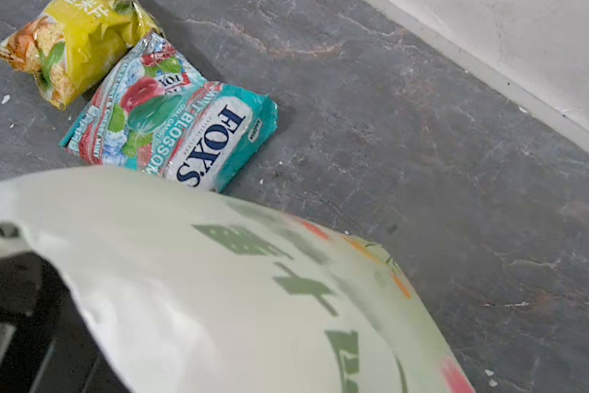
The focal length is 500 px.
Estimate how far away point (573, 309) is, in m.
0.369
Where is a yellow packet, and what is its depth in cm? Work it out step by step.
Position in the image: (76, 35)
Edge pixels: (47, 5), (104, 76)
Span in the image = √((104 - 47)² + (76 - 5)²) = 91 px
Actual span ≈ 7.6 cm
Distance from the camera = focal length · actual span / span in the image = 500 · 7.6 / 91 = 41.8 cm
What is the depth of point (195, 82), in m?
0.435
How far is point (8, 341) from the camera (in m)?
0.103
